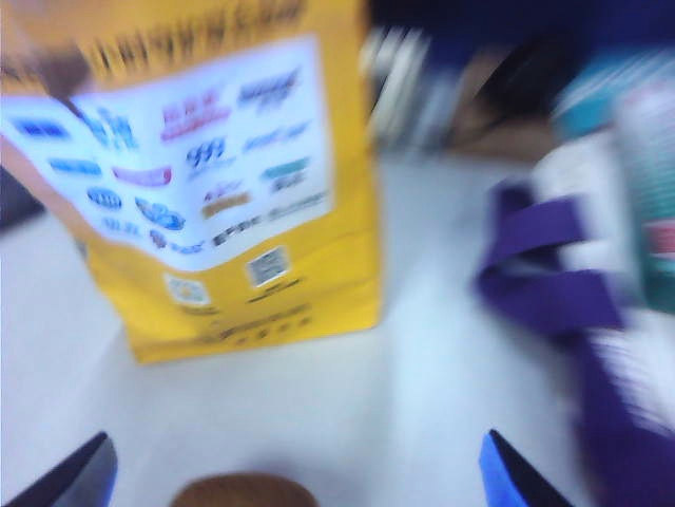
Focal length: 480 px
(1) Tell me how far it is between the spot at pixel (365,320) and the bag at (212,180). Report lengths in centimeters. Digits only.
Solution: 15.4
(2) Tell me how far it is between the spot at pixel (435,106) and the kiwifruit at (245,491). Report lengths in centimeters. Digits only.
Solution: 42.0
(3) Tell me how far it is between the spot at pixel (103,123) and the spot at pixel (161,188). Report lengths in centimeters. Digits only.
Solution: 2.9
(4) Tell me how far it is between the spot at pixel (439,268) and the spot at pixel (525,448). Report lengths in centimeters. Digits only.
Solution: 13.3
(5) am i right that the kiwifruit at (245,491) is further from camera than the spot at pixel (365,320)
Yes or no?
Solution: No
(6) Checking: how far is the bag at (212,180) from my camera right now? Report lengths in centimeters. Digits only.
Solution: 18.1
